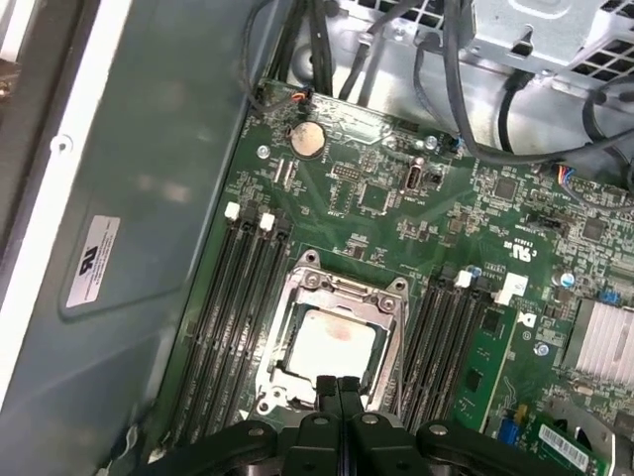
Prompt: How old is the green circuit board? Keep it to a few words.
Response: Can't tell from the photo

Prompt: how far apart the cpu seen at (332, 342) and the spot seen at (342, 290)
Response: Around 3.1 cm, point to point.

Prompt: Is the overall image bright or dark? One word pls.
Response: Bright

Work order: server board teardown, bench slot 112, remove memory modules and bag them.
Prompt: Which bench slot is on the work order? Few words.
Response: Bench slot 112

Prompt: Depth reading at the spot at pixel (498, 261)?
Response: It's roughly 23.5 cm from the lens.

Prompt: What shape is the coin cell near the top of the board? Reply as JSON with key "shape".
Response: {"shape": "round"}

